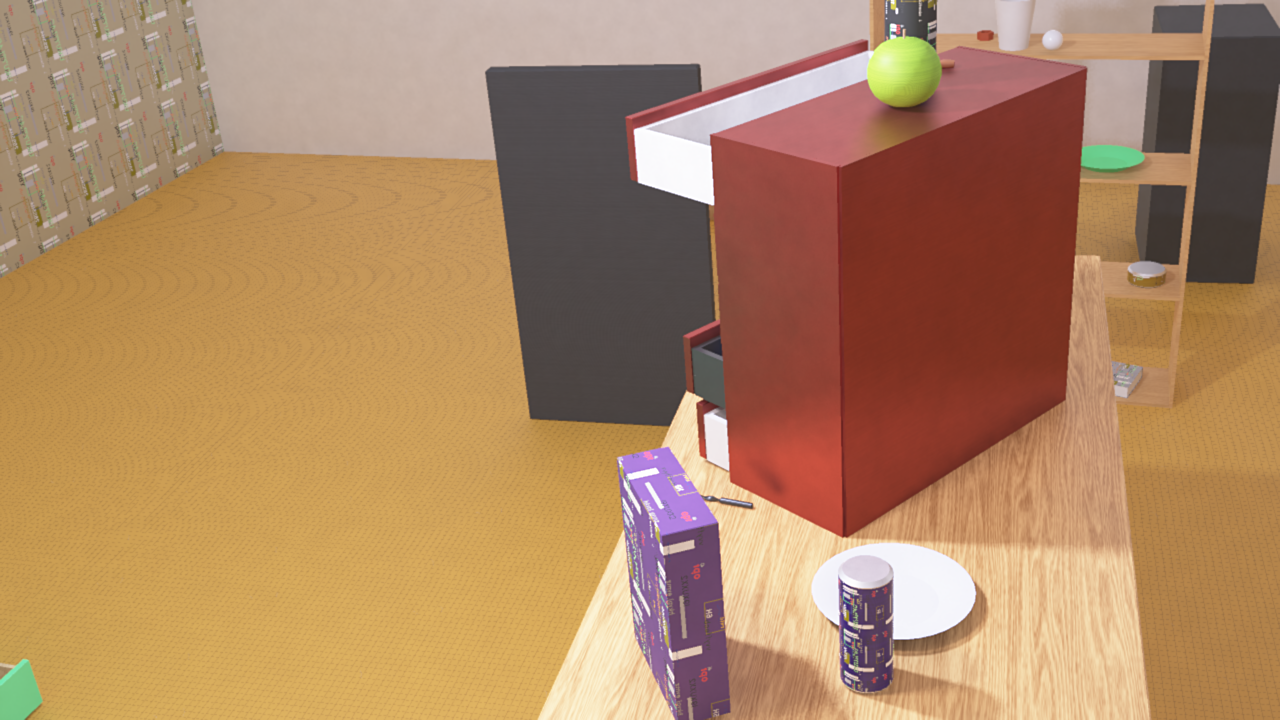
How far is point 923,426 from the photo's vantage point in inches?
65.27

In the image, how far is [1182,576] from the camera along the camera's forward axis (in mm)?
2703

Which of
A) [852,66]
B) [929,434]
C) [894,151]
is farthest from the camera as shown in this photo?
[852,66]

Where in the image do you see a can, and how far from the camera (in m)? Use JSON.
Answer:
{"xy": [866, 623], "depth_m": 1.333}

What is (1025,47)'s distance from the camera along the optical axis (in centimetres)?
307.0

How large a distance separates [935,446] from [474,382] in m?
2.154

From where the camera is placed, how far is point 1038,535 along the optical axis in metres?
1.594

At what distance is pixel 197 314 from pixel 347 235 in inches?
26.94

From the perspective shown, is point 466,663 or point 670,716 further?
point 466,663

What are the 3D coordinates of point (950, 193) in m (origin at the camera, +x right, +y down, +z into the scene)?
(0.347, -0.186, 1.557)

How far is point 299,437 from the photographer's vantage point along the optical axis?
3492 mm

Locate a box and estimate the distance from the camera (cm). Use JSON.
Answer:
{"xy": [675, 583], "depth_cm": 128.2}

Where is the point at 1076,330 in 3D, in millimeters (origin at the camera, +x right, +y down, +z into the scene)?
(642, -43, 2051)

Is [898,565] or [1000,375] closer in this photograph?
[898,565]

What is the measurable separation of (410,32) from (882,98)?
396.8 cm

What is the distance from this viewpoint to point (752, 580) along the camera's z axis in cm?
155.9

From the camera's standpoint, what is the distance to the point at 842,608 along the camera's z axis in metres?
1.344

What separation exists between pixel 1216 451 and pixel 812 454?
1.844 metres

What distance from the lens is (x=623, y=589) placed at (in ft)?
5.129
